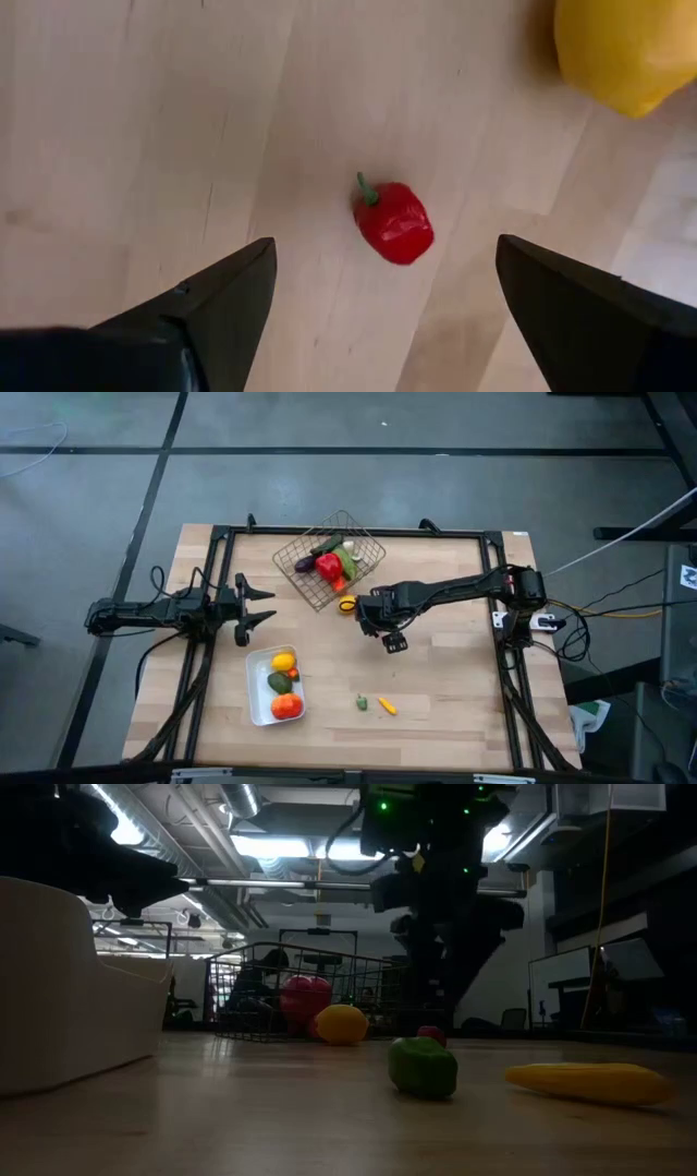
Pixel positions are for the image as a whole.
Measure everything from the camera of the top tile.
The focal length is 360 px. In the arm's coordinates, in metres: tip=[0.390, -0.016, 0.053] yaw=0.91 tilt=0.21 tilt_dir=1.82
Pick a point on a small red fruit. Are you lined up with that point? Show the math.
Small red fruit: at (393, 222)
Going straight down, the gripper lands at: (359, 220)
Error right in the image ~ 0.013 m
Error up in the image ~ 0.000 m
Image right, in the arm's axes = (cos(yaw), sin(yaw)) = (cos(0.91), sin(0.91)) = (0.614, 0.790)
Image up, in the arm's axes = (-sin(yaw), cos(yaw)) = (-0.790, 0.614)
Move = error right * image right + error up * image up = 0.013 * (0.614, 0.790) + 0.000 * (-0.790, 0.614) = (0.008, 0.010) m
Target = tip + move = (0.390, -0.016) + (0.008, 0.010) = (0.398, -0.006) m
Distance to move = sqrt(0.008**2 + 0.010**2) = 0.013 m
Lined up (within 0.02 m)? 0.013 < 0.02, so yes
